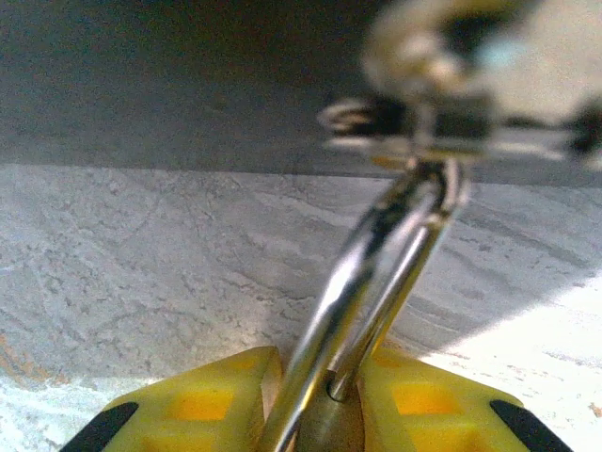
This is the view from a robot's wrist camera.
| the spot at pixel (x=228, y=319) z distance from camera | 9 centimeters. |
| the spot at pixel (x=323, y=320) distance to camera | 9 centimeters. |
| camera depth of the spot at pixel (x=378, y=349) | 9 centimeters. |
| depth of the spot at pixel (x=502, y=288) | 10 centimeters. |
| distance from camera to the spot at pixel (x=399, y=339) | 9 centimeters. |
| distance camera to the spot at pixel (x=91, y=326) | 9 centimeters. |
